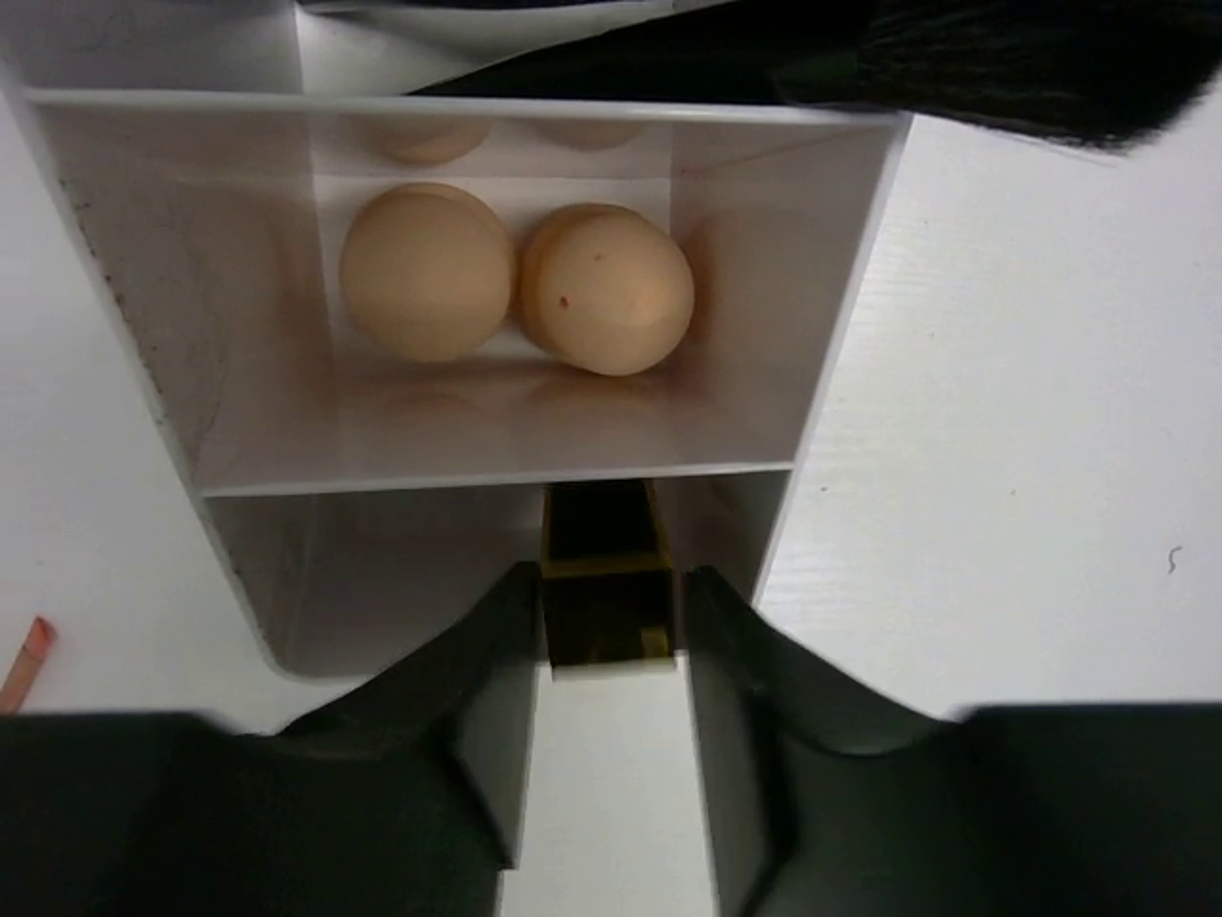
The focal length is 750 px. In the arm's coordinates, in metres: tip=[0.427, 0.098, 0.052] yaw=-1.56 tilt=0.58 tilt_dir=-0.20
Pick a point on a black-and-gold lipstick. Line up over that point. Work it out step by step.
Black-and-gold lipstick: at (608, 598)
Going straight down, the gripper lands at: (610, 577)
Error right in the picture: about -0.003 m
Error up in the picture: about 0.003 m
Picture right, in the arm's axes = (cos(yaw), sin(yaw)) = (cos(-1.56), sin(-1.56)) = (0.011, -1.000)
Picture up, in the arm's axes = (-sin(yaw), cos(yaw)) = (1.000, 0.011)
Move = error right * picture right + error up * picture up = -0.003 * (0.011, -1.000) + 0.003 * (1.000, 0.011) = (0.003, 0.003) m
Target = tip + move = (0.427, 0.098) + (0.003, 0.003) = (0.430, 0.101) m
Distance to move = sqrt(0.003^2 + 0.003^2) = 0.004 m
Already lined up (within 0.02 m)? 0.004 < 0.02, so yes
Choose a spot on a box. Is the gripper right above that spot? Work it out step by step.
Box: at (774, 306)
Going straight down, the gripper lands at: (610, 577)
Error right in the picture: about 0.027 m
Error up in the picture: about 0.053 m
Picture right, in the arm's axes = (cos(yaw), sin(yaw)) = (cos(-1.56), sin(-1.56)) = (0.011, -1.000)
Picture up, in the arm's axes = (-sin(yaw), cos(yaw)) = (1.000, 0.011)
Move = error right * picture right + error up * picture up = 0.027 * (0.011, -1.000) + 0.053 * (1.000, 0.011) = (0.053, -0.026) m
Target = tip + move = (0.427, 0.098) + (0.053, -0.026) = (0.480, 0.072) m
Distance to move = sqrt(0.053^2 + (-0.026)^2) = 0.059 m
Lined up (within 0.02 m)? 0.059 >= 0.02, so no
